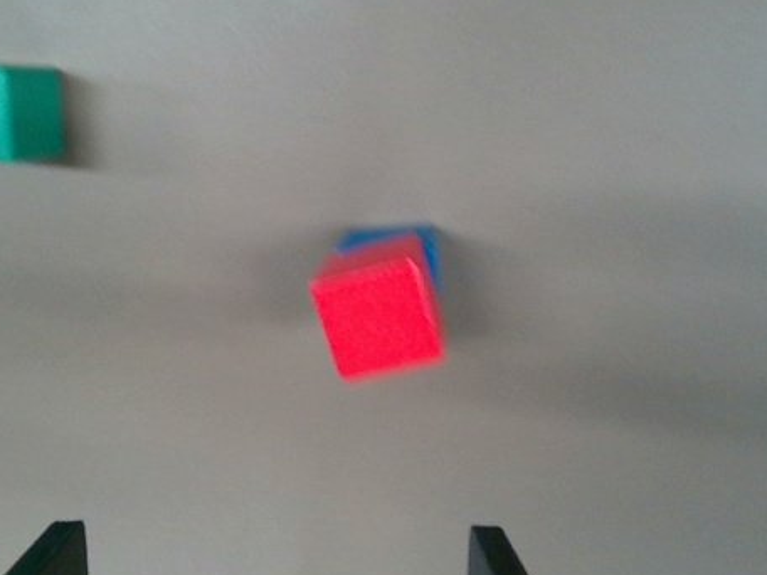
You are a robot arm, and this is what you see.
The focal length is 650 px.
What is the lateral distance, with direction, from the gripper tips to the red block at (374, 293)?
Right 3.3 centimeters
What is the lateral distance, with direction, from the gripper tips to the blue block at (359, 236)?
Right 3.1 centimeters
how far forward must the claw go to be level with the red block at (374, 293)
13.6 centimeters
If we only count the gripper's forward direction, how far is the blue block at (359, 236) from the fingertips?
21.8 centimeters
